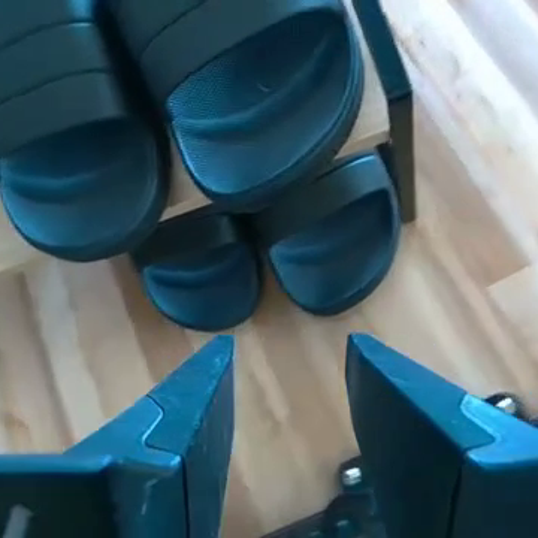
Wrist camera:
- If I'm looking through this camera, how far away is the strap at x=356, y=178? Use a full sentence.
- The strap at x=356, y=178 is at a depth of 32.7 cm.
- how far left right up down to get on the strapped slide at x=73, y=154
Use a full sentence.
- Pointing the fingers straight at the strapped slide at x=73, y=154 calls for a shift of 10.6 cm left and 2.3 cm up.
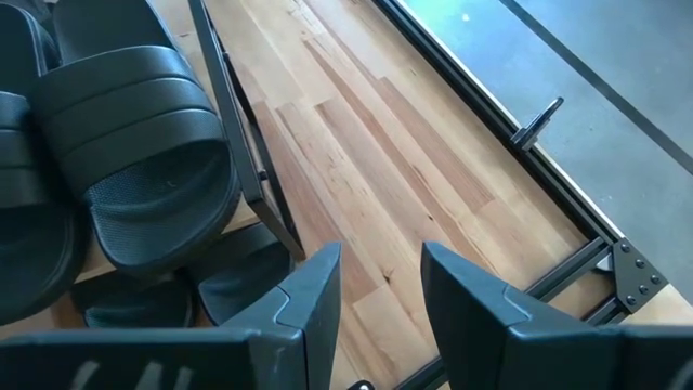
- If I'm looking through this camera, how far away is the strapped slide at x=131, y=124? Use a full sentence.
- The strapped slide at x=131, y=124 is at a depth of 20.6 cm.
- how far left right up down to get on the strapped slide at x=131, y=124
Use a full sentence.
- Pointing the fingers straight at the strapped slide at x=131, y=124 calls for a shift of 14.3 cm left and 2.3 cm up.
